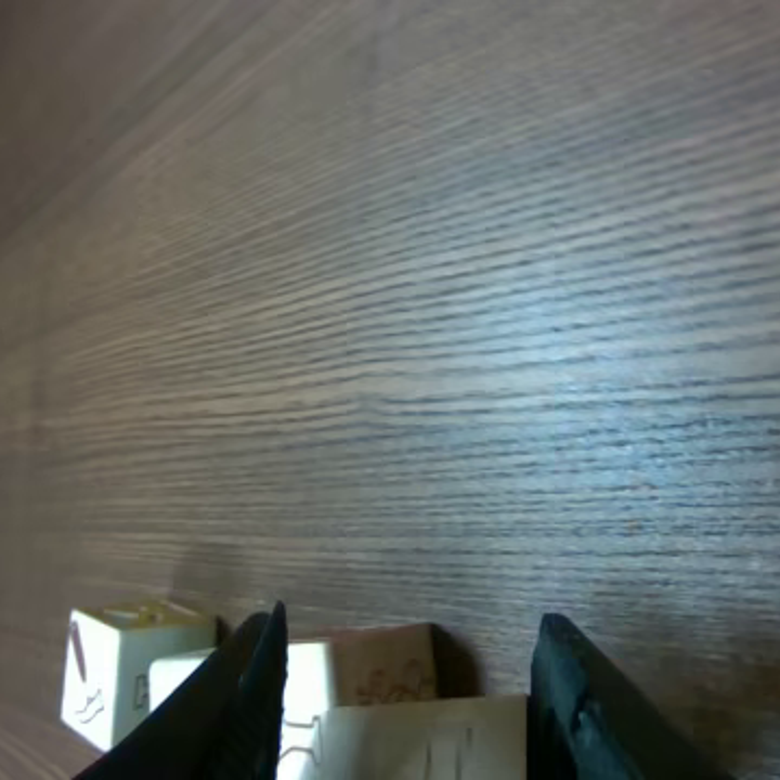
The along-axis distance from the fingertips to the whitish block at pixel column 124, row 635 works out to six centimetres.
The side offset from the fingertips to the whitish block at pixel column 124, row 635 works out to seven centimetres to the left.
